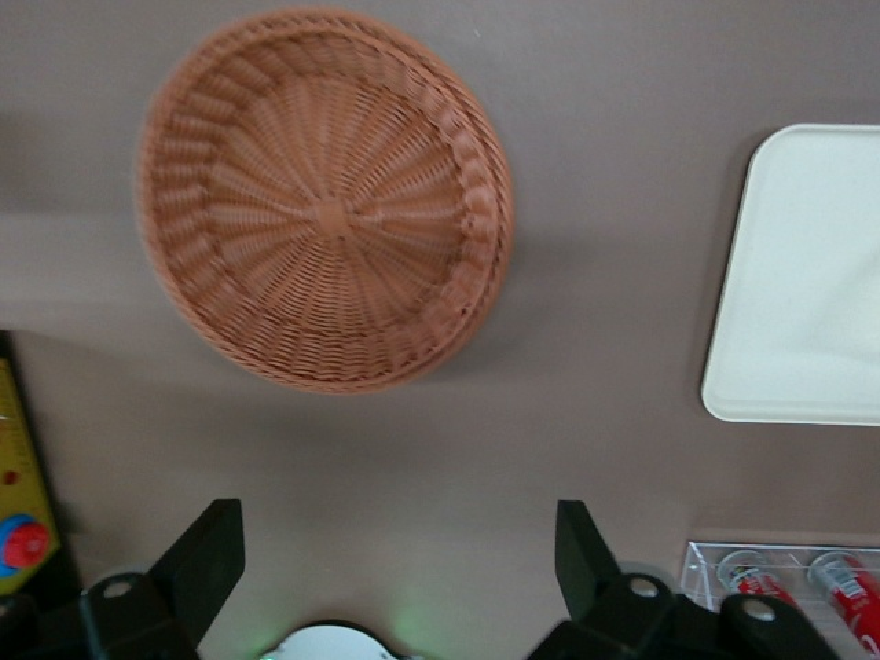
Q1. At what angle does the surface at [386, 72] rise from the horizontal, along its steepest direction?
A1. 58°

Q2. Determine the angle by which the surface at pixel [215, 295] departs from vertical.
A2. 33°

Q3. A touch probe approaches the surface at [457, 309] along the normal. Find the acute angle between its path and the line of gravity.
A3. 60°

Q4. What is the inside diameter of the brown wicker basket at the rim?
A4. 27 centimetres

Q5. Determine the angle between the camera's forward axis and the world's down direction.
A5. 21°

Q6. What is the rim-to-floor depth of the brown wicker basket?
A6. 5 centimetres

